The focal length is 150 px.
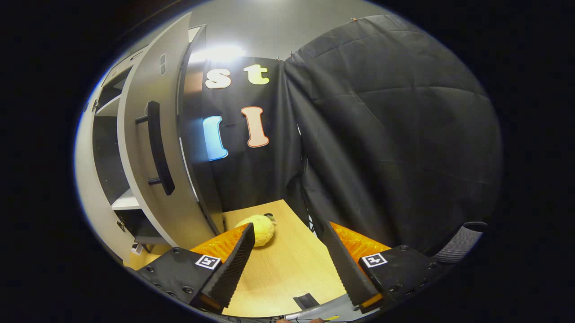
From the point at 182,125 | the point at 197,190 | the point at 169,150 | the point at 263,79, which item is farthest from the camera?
the point at 263,79

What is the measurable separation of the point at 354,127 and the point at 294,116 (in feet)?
1.732

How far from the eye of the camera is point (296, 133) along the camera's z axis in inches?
41.51

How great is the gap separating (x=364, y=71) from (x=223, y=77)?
0.899 metres

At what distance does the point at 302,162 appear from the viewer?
109.7 centimetres

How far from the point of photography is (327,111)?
30.37 inches

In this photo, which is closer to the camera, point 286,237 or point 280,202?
point 286,237

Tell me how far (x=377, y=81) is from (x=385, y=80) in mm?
48

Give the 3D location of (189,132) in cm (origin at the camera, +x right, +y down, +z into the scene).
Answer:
(-28.7, -10.9, 33.5)

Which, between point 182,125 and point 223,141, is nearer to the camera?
point 182,125

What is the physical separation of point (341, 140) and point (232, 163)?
66.3 centimetres

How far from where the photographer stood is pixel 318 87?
77.2cm

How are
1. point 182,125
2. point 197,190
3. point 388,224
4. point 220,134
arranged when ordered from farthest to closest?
point 220,134
point 388,224
point 197,190
point 182,125

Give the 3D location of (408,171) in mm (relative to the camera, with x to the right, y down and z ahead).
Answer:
(513, 32, 454)

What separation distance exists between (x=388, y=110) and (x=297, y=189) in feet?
2.921

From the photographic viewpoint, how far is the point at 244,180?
0.892 metres

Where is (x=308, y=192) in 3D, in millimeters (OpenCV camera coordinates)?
(157, 237, 1052)

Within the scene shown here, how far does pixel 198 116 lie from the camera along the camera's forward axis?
470 millimetres

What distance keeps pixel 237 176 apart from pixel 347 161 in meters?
0.669

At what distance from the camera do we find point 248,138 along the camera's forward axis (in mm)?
880

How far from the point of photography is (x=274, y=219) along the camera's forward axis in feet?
2.468

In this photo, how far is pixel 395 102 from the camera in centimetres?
42.0

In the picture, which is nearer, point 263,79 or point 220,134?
point 220,134
